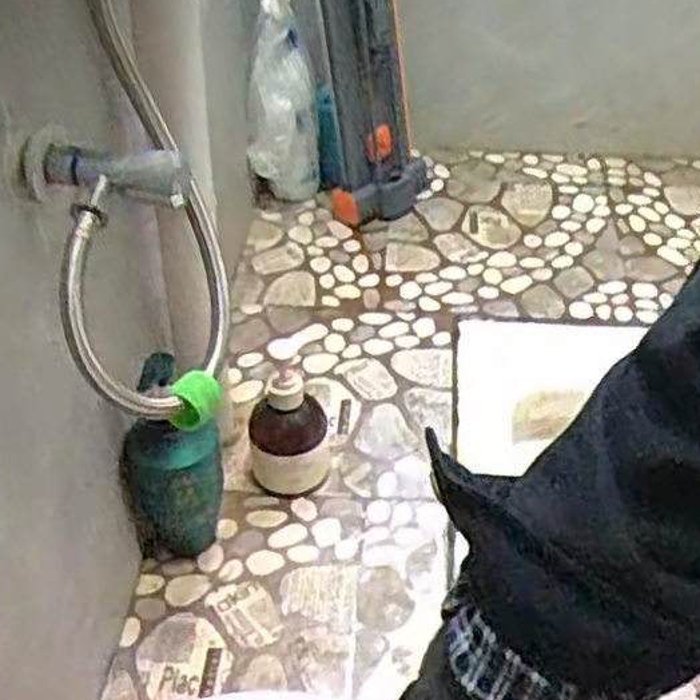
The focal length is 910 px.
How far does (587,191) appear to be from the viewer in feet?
4.12

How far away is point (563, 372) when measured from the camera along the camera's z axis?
3.268 ft

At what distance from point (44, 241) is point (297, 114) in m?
0.64

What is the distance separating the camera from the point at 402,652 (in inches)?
28.36

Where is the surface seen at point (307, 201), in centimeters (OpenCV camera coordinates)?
(-5.6, -19.8, 122.6)

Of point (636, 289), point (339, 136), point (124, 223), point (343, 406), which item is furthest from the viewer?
point (339, 136)

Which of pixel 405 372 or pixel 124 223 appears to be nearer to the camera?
pixel 124 223

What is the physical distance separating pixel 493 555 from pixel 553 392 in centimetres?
67.1

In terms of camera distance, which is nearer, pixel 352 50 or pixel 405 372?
pixel 405 372

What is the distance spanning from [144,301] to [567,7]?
0.85 m

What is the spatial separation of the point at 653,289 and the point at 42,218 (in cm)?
76.1

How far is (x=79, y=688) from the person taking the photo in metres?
0.70

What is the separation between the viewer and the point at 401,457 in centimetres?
88.9

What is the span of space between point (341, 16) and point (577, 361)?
515 millimetres

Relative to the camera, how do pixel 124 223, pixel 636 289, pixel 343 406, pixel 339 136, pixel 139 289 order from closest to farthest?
pixel 124 223 → pixel 139 289 → pixel 343 406 → pixel 636 289 → pixel 339 136

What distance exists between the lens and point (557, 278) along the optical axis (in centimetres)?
110.9

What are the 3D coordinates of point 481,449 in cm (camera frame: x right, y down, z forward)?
(14.1, 10.6, 96.6)

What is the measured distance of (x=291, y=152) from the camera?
3.866 ft

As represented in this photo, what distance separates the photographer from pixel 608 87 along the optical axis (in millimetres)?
1335

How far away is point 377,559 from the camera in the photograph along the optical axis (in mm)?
796

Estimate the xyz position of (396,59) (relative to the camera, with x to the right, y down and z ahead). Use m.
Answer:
(0.060, -0.377, 1.193)

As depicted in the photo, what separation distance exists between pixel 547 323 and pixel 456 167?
0.34 metres

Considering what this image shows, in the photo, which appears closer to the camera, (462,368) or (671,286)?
(462,368)
